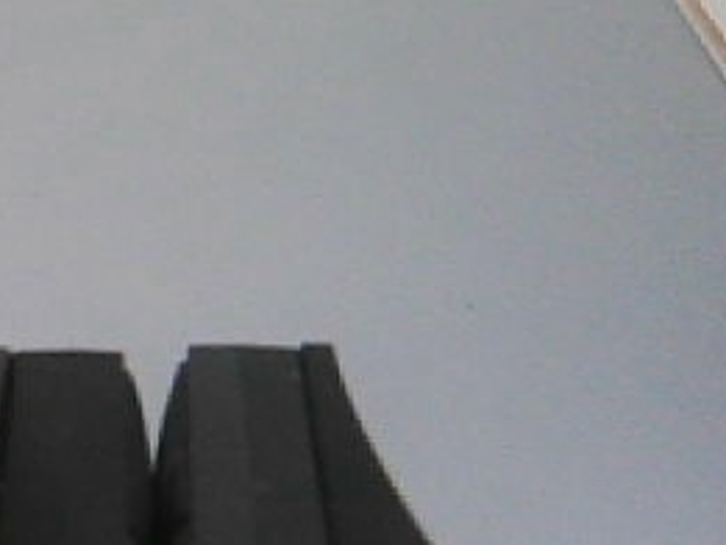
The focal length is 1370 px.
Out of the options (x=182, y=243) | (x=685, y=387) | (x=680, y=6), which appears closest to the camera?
(x=685, y=387)

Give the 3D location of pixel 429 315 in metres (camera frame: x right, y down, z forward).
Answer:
(0.062, 0.040, 1.350)

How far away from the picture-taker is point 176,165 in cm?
150.3

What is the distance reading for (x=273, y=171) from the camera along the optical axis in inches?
59.08

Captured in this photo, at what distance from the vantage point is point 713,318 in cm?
135.3

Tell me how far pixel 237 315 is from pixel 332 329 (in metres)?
0.096

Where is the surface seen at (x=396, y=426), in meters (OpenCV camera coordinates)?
(0.027, 0.133, 1.249)

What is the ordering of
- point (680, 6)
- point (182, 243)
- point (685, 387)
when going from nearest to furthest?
point (685, 387) < point (182, 243) < point (680, 6)

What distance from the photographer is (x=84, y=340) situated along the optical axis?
1.275 meters

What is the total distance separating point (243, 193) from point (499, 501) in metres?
0.449

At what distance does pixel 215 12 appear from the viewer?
5.652 ft

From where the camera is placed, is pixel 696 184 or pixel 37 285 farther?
pixel 696 184

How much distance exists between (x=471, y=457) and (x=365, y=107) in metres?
0.498

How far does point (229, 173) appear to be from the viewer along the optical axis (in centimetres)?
149.6

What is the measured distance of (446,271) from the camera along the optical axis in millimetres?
1391

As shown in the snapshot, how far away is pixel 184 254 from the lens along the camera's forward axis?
1.402m

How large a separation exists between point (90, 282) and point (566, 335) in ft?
1.507

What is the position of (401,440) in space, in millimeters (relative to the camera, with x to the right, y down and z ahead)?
(31, 143, 1234)

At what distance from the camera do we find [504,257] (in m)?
1.406

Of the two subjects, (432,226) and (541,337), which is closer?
(541,337)

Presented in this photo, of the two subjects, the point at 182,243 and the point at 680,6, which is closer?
the point at 182,243

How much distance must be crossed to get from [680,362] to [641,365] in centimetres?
3.4

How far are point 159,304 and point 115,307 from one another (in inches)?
1.73
